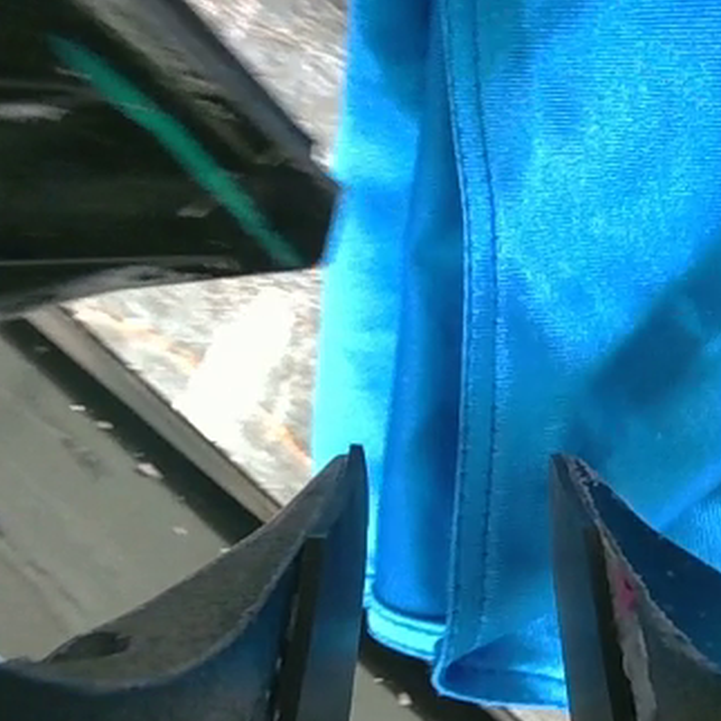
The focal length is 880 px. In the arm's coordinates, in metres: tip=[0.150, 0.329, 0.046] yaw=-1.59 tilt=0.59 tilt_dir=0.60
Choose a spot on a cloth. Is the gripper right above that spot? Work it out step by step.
Cloth: pixel (610, 21)
Spot straight below the gripper: (473, 455)
Offset right in the picture ≈ 0.018 m
Offset up in the picture ≈ 0.072 m
Picture right, in the arm's axes = (cos(yaw), sin(yaw)) = (cos(-1.59), sin(-1.59)) = (-0.019, -1.000)
Picture up, in the arm's axes = (-sin(yaw), cos(yaw)) = (1.000, -0.019)
Move = offset right × picture right + offset up × picture up = 0.018 × (-0.019, -1.000) + 0.072 × (1.000, -0.019) = (0.072, -0.019) m
Goal = tip + move = (0.150, 0.329) + (0.072, -0.019) = (0.222, 0.310) m
Distance to move = √(0.072² + (-0.019)²) = 0.074 m
Lined up (within 0.02 m)? 0.074 ≥ 0.02, so no
